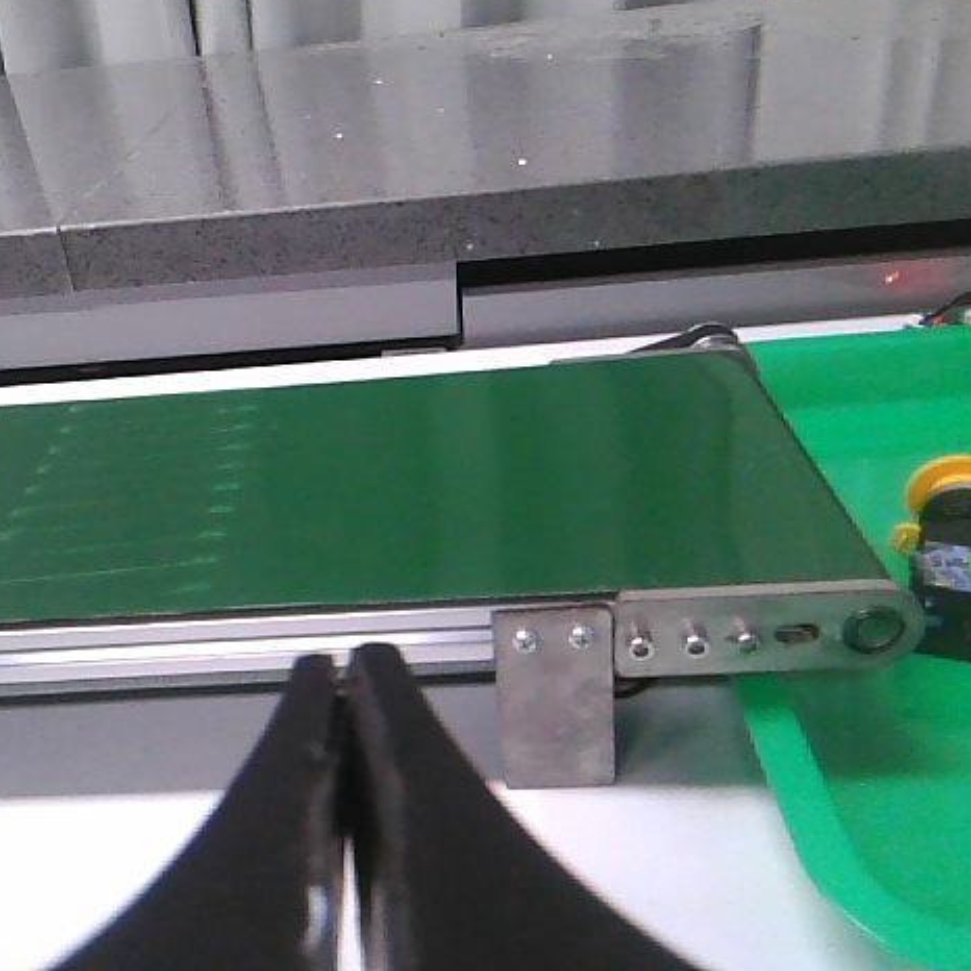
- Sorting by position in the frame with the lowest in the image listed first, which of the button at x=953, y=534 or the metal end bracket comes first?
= the metal end bracket
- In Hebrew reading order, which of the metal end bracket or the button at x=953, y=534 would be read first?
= the button
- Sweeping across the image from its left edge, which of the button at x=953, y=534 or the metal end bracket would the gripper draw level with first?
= the metal end bracket
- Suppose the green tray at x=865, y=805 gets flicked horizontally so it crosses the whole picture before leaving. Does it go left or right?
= left
